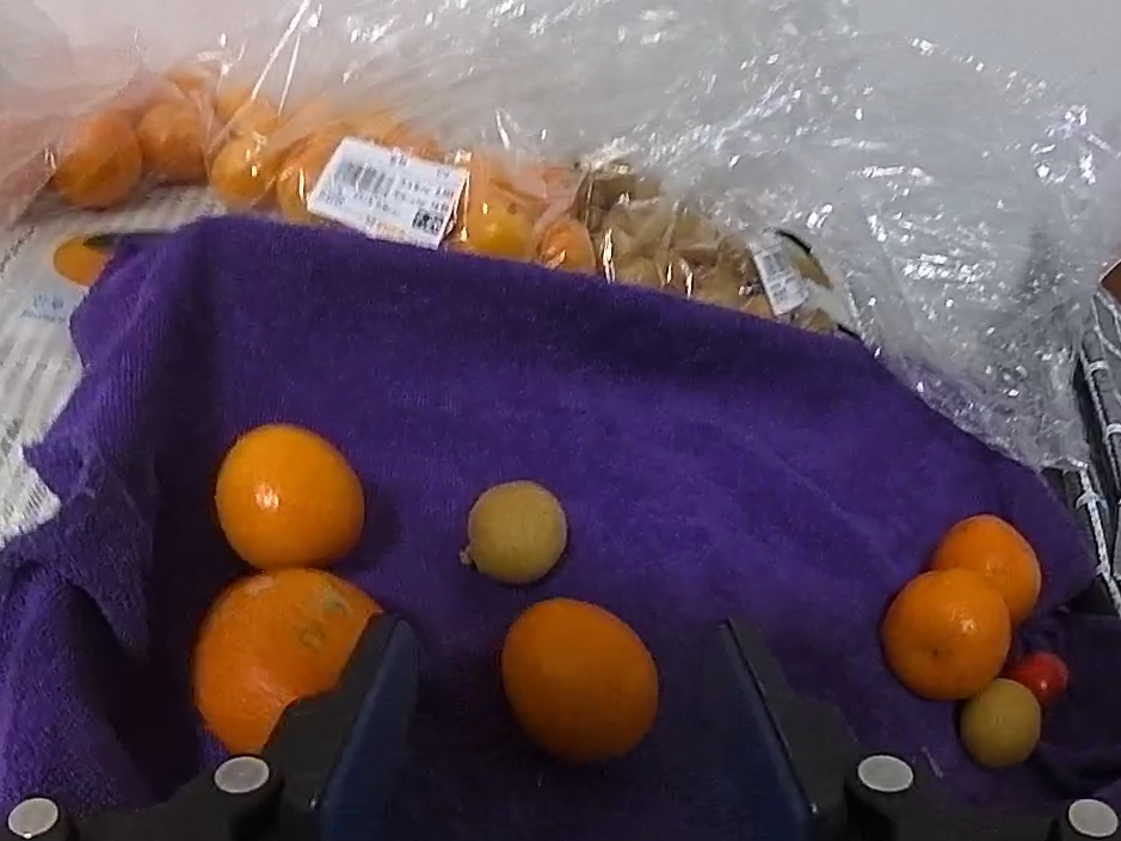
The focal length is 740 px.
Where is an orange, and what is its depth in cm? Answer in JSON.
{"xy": [581, 681], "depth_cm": 14.1}
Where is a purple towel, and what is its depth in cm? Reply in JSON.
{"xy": [576, 394], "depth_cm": 24.9}
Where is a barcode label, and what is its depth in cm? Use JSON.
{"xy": [390, 194], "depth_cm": 27.3}
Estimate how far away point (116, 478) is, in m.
0.113
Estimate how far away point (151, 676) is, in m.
0.121
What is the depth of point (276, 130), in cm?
27.1
